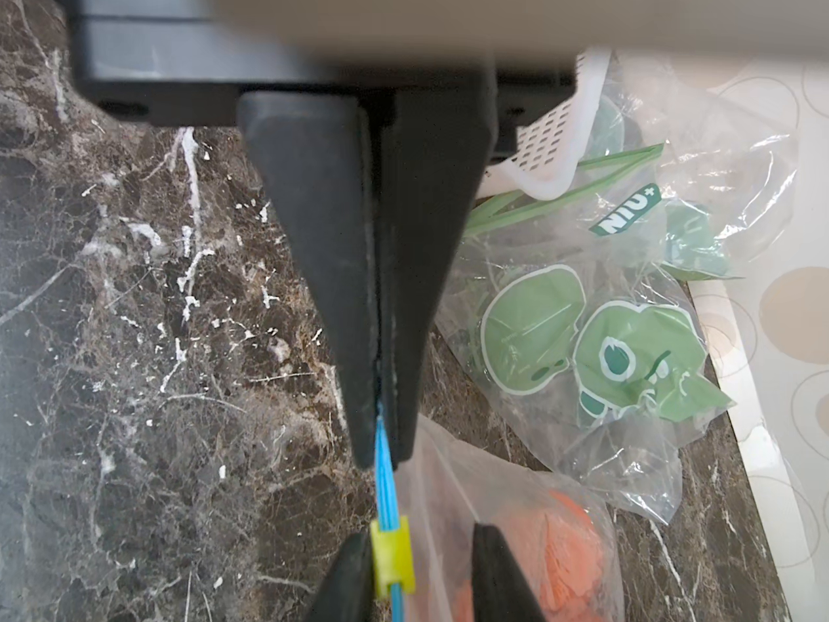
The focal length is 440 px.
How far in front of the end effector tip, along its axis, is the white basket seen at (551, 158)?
28.8 cm
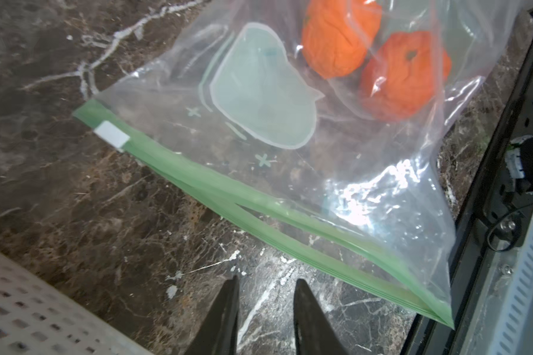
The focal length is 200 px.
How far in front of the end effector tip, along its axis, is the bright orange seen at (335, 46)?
14.7 cm
